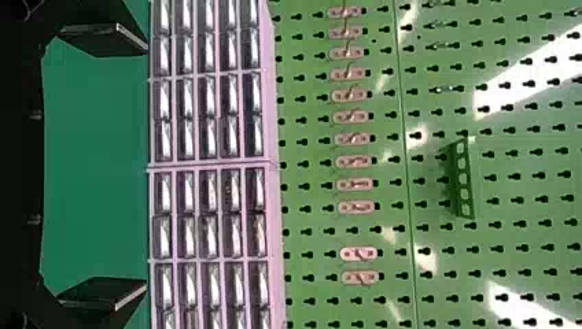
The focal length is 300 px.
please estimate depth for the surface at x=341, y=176 65.3 centimeters.
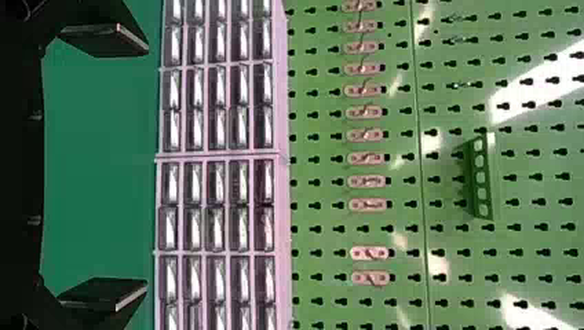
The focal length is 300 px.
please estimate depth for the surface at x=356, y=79 65.5 centimeters.
